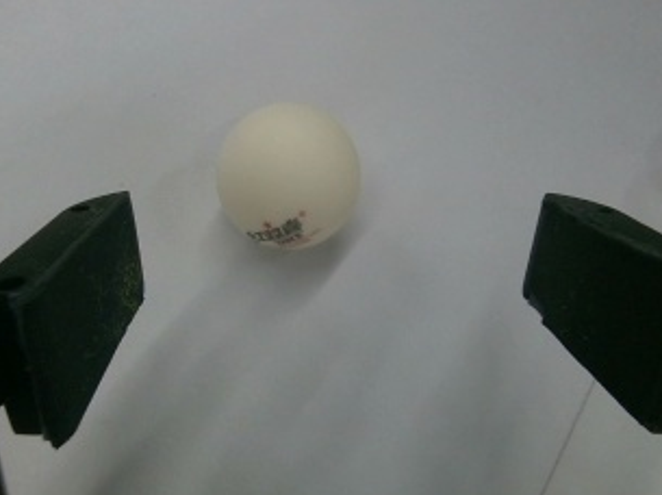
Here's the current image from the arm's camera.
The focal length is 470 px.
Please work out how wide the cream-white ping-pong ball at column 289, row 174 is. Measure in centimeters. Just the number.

3.6

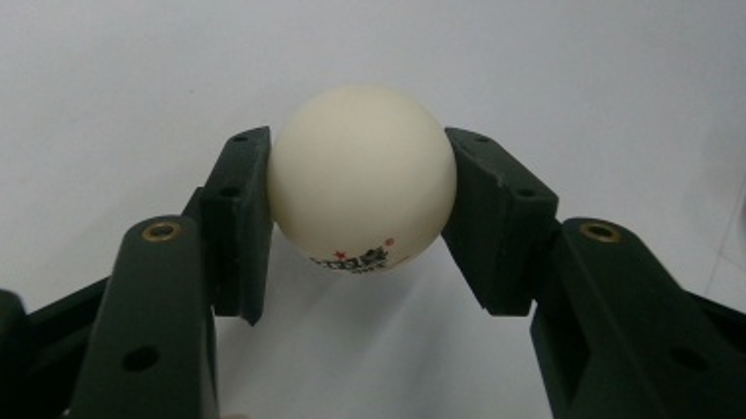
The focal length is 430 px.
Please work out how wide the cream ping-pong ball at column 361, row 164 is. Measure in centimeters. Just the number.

3.9

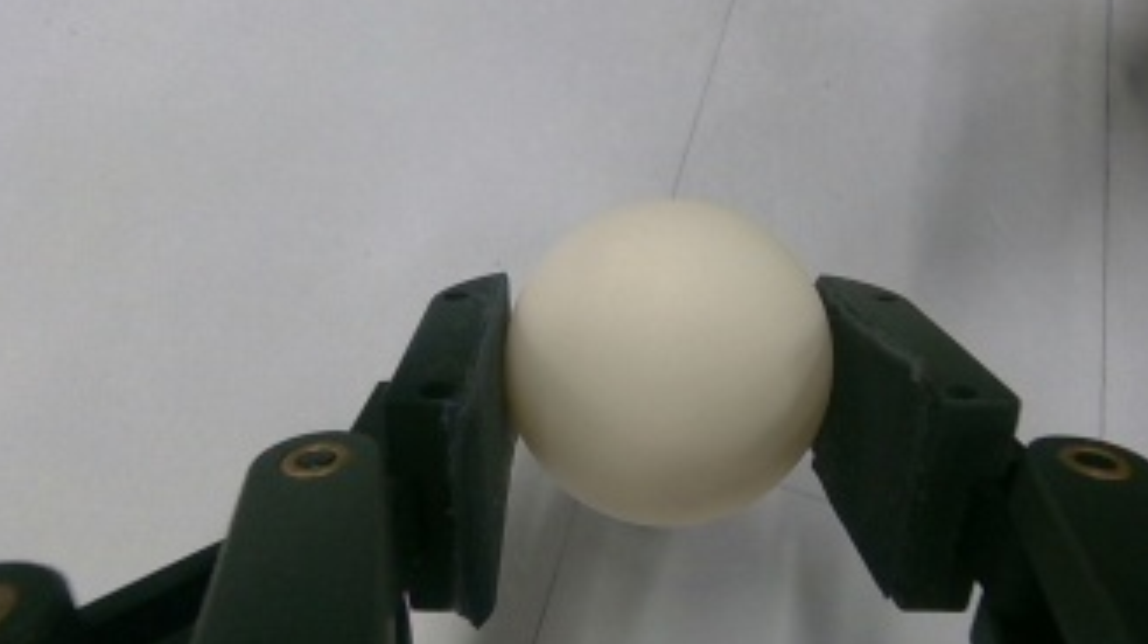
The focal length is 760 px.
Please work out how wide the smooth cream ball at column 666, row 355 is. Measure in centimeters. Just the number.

3.4

